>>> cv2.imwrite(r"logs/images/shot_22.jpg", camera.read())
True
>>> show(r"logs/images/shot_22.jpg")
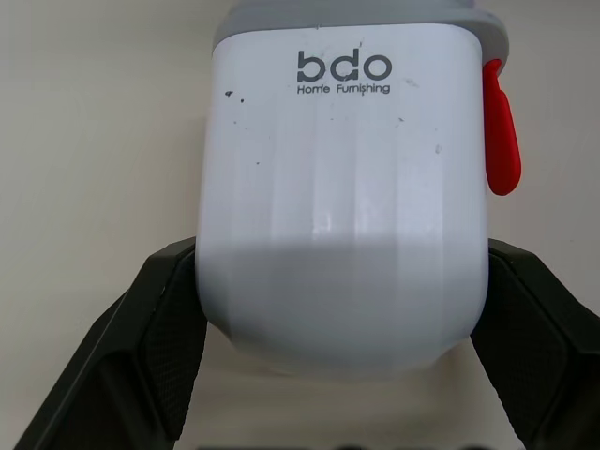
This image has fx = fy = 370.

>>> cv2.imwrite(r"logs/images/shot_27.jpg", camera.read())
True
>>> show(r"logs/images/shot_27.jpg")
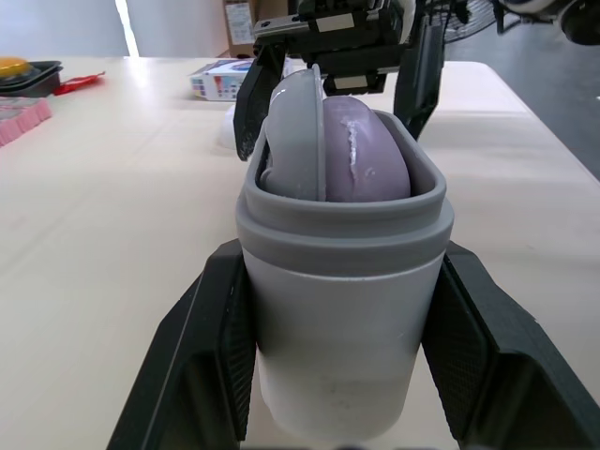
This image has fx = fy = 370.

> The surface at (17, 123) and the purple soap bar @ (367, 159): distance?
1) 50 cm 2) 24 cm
1)
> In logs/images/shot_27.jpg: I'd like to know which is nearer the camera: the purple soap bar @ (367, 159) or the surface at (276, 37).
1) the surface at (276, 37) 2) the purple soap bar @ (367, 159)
2)
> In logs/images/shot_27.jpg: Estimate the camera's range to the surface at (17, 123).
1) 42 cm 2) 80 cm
1)
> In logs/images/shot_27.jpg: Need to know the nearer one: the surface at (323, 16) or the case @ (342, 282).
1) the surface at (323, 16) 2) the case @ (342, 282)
2)
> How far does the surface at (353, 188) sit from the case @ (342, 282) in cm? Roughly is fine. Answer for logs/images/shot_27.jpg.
2 cm.
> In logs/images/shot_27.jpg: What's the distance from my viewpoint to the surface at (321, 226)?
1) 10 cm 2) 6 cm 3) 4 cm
2)
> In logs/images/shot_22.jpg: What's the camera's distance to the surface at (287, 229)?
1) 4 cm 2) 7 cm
2)
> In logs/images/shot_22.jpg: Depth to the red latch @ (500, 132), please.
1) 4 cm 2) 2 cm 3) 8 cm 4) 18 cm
3)
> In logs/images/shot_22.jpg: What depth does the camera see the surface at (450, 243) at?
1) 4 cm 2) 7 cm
2)
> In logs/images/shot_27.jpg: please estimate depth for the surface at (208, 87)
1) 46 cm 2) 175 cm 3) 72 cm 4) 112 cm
1)
